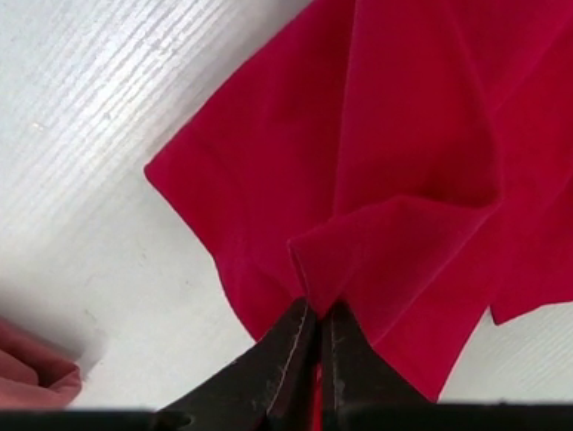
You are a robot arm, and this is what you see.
How far is pixel 83,135 from where the picture was taken? Roughly is fine. Spell it out.
Answer: Twenty-one centimetres.
Of the two, pixel 431,62 and pixel 154,178, which is closest to the camera?
Answer: Pixel 431,62.
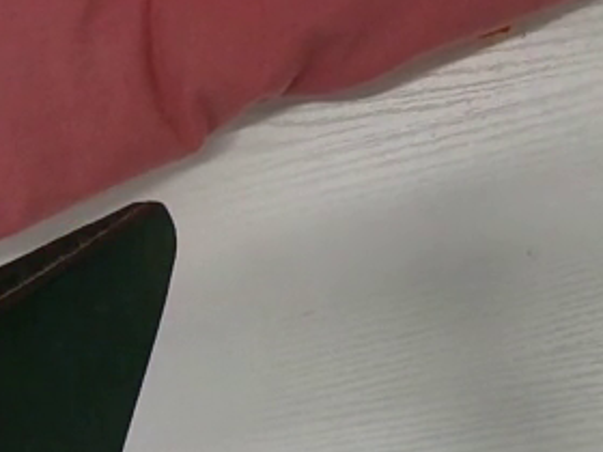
How far is pixel 141,7 from where the picture was taken? Roughly is fine. Spell it out.
Answer: Twenty-eight centimetres.
